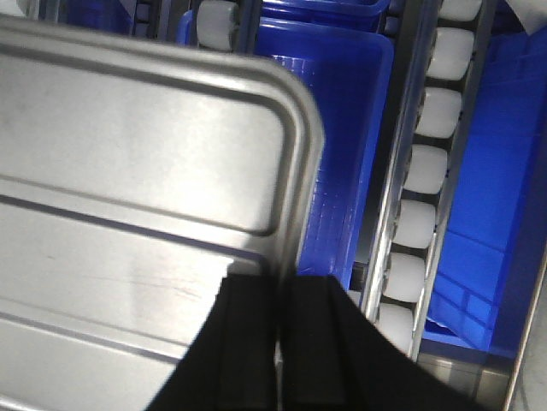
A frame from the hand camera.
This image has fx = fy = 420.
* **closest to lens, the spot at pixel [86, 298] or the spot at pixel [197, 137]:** The spot at pixel [197, 137]
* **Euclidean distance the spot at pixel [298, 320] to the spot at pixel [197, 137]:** 5.8 centimetres
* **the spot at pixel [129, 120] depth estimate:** 12.6 centimetres
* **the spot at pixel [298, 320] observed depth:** 9.6 centimetres
